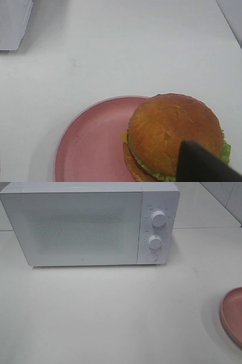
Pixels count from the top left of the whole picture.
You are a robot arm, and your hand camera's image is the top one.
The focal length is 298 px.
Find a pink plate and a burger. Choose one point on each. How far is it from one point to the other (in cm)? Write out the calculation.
Pink plate: pixel (91, 170), depth ≈ 37.2 cm
Burger: pixel (172, 131), depth ≈ 30.1 cm
Gap in the image plane ≈ 10.2 cm
Depth gap = 37.2 - 30.1 = 7.1 cm
Distance = sqrt(gap in the image plane^2 + depth gap^2) = sqrt(10.2^2 + 7.1^2) = 12.4 cm
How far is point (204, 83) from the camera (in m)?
0.488
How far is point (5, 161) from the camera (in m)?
0.394
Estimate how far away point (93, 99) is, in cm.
46.6
